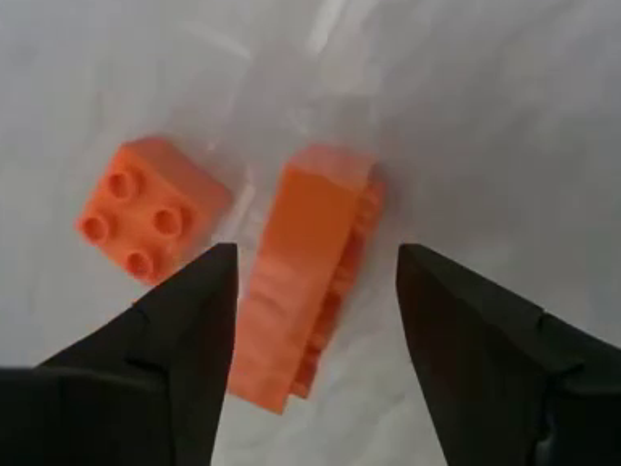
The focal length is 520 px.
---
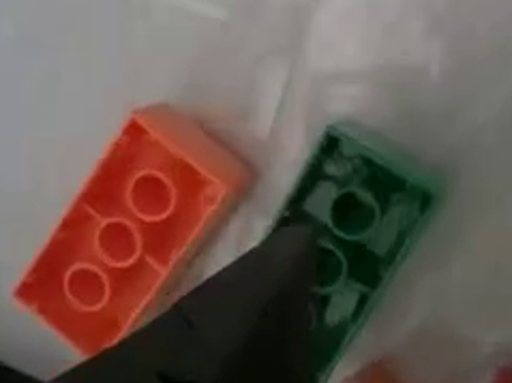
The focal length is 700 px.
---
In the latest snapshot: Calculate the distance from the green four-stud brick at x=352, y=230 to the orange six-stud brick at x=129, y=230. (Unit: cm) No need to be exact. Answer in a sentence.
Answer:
Taking depth into account, the green four-stud brick at x=352, y=230 and the orange six-stud brick at x=129, y=230 are 6 centimetres apart.
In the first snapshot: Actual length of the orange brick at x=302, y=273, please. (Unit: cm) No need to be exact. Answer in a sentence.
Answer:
The overall length of the orange brick at x=302, y=273 works out to 7 centimetres.
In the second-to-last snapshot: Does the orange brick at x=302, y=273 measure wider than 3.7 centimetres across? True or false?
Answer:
false
